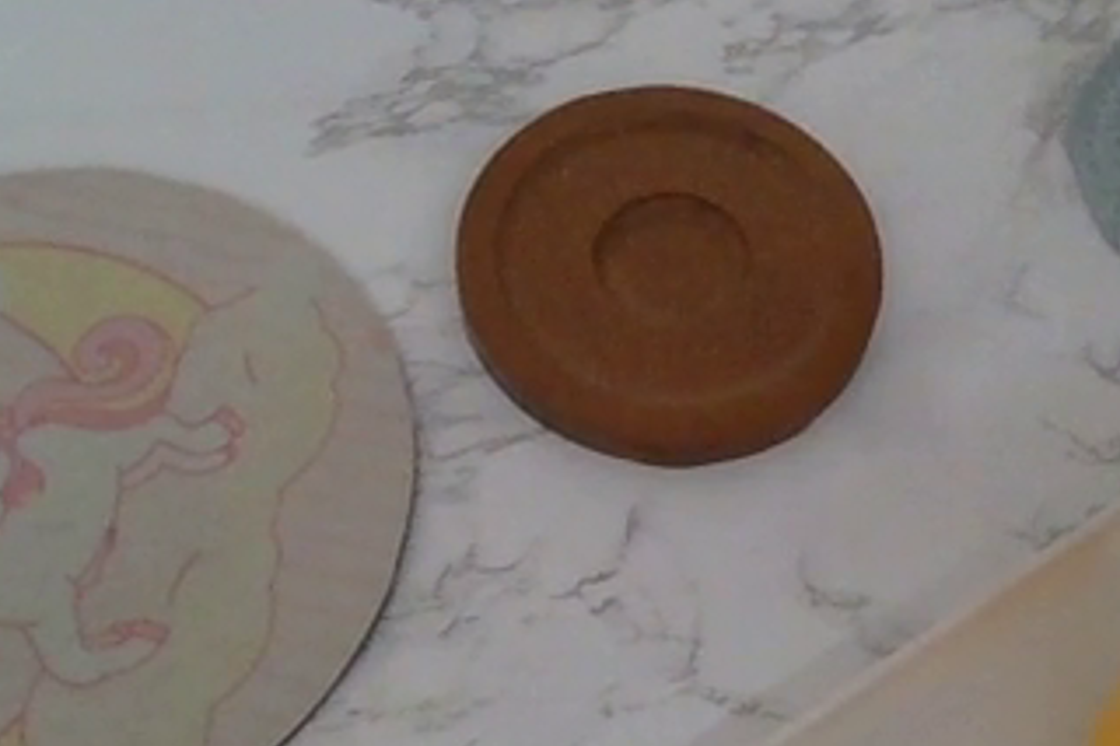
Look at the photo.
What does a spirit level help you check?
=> Whether a surface is level
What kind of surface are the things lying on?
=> They are lying on a white surface with grey marble-like veins.
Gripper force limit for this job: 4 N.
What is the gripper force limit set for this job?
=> The gripper force limit is 4 N.
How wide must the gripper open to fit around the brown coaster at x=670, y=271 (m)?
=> about 0.108 m
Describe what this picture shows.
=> A round brown disc with a shallow recess in its middle lies beside a larger round piece with a pastel unicorn drawing, with parts of other objects at the right edge.
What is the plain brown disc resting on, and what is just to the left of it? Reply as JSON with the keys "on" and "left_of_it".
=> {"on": "white marble-patterned surface", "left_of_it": "round disc with a unicorn picture"}
